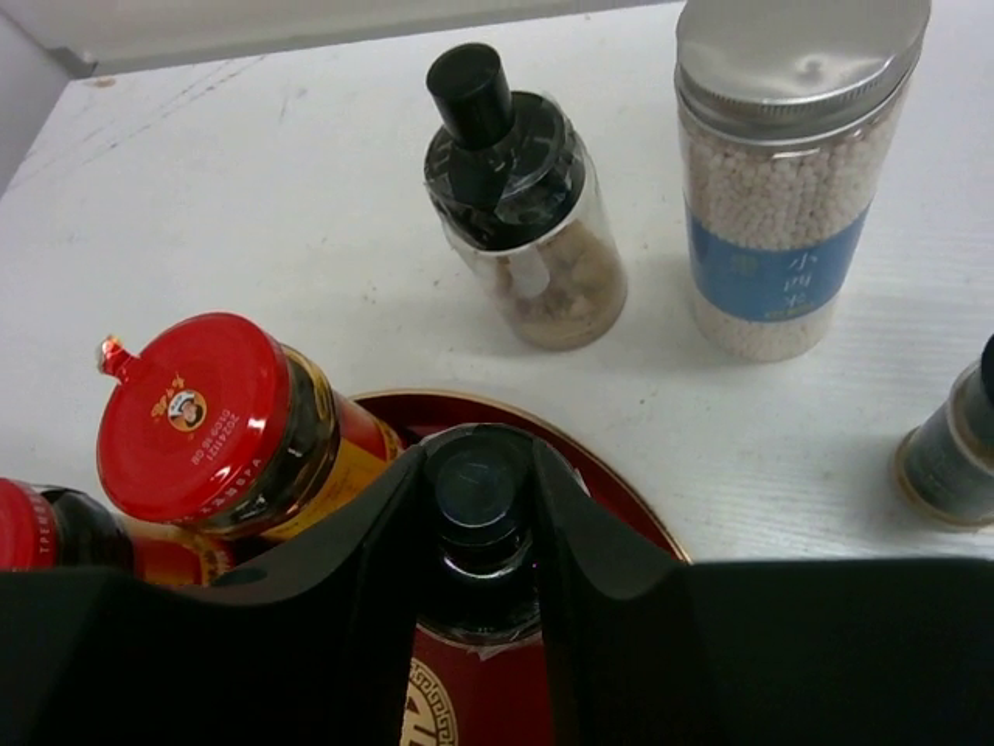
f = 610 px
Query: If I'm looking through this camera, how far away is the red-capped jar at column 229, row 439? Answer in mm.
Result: Approx. 169 mm.
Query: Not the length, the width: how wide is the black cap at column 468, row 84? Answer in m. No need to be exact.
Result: Approx. 0.02 m.
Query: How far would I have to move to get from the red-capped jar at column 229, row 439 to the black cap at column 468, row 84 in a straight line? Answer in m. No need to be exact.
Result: Approx. 0.13 m.
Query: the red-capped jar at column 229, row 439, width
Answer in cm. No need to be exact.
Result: Approx. 7 cm.
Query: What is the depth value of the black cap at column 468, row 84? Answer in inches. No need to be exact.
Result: Approx. 8 in.
